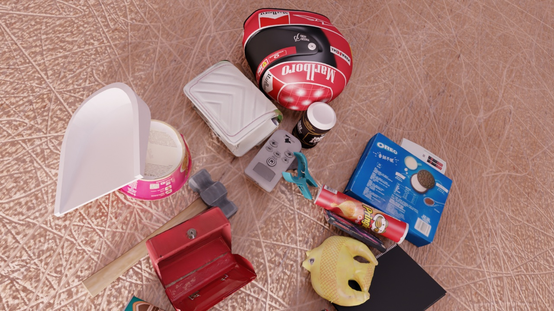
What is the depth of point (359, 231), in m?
0.902
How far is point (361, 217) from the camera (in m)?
0.895
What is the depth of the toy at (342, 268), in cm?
85.3
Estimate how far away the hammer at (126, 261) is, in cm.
79.7
